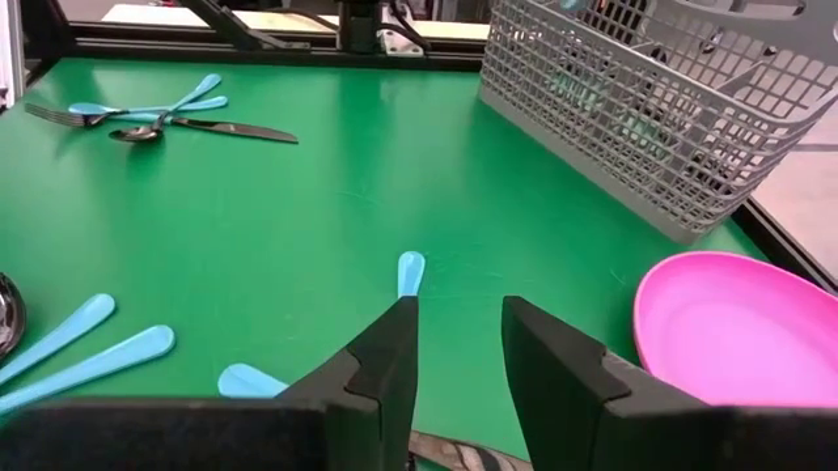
To push the blue-handled spoon at <147, 132> off the nearer of the photo's left and right edges, which side of it do I poke, left or right?
=> Right
Does moving the blue-handled spoon at <147, 132> to the image centre require increasing its x-coordinate?
=> Yes
